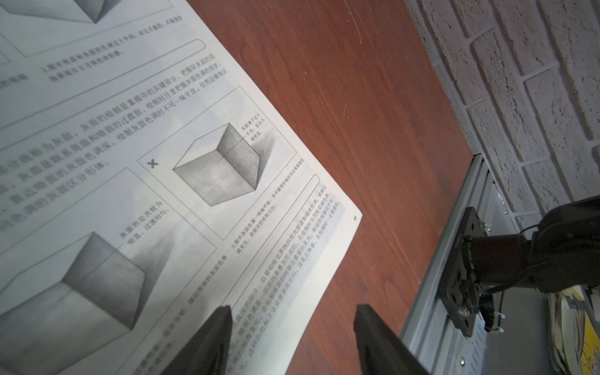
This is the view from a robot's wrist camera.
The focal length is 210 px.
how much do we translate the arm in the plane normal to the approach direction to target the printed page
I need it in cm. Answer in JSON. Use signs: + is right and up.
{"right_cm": -6.3, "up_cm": 3.1}
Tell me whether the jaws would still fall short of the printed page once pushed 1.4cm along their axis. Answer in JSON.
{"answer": true}
